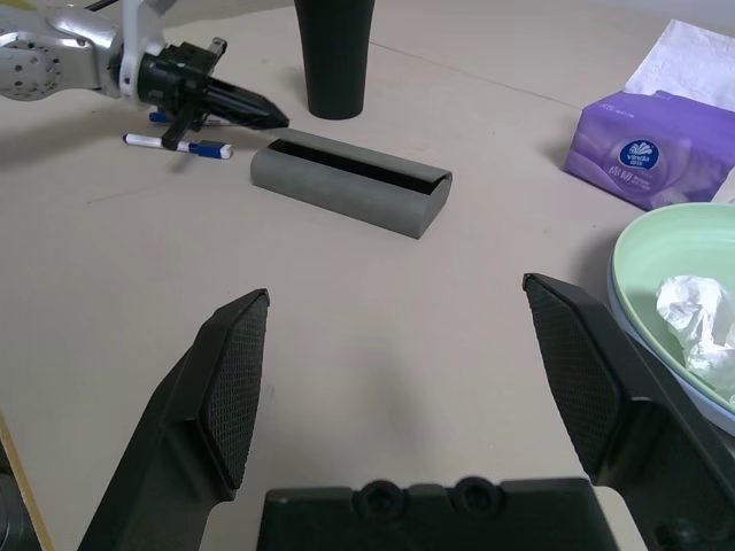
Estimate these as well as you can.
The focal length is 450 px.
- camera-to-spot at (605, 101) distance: 376 mm
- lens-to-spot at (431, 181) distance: 338 mm
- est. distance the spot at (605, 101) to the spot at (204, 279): 352 mm
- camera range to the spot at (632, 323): 237 mm
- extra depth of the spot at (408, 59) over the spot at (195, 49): 246 mm
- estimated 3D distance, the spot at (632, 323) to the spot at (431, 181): 167 mm
